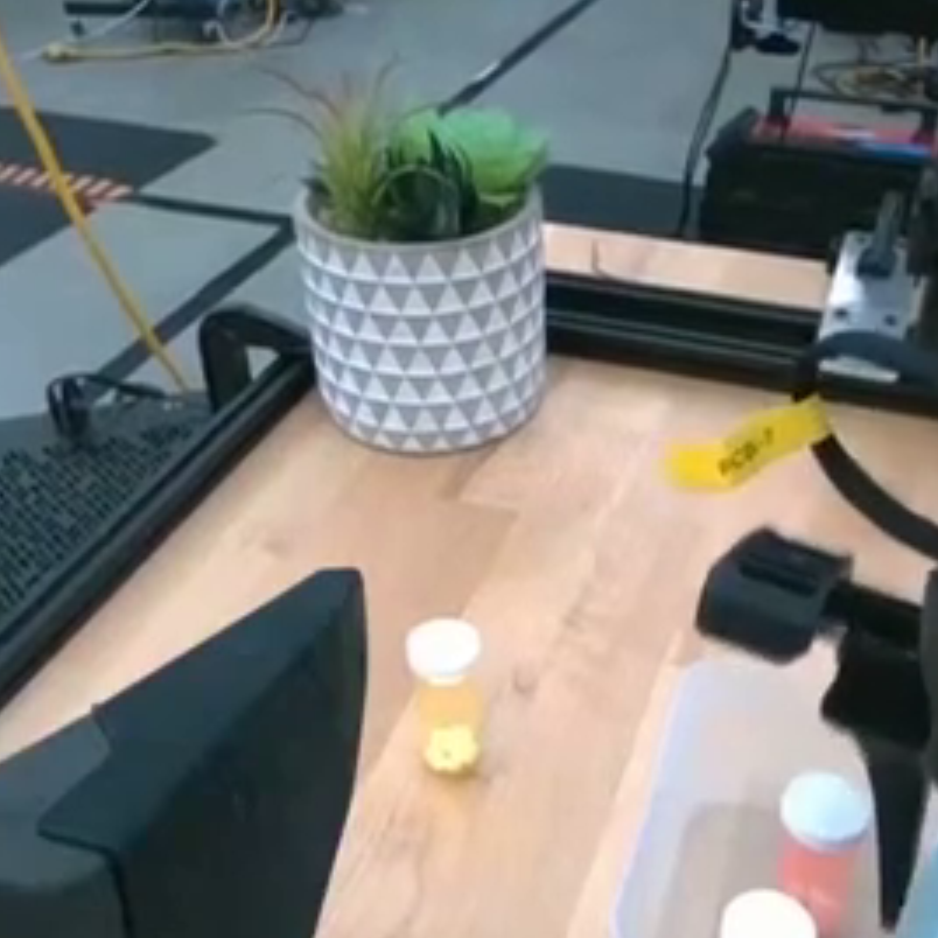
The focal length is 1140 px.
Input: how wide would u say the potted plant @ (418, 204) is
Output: 12.6cm.
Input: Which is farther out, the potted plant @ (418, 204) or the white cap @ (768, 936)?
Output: The potted plant.
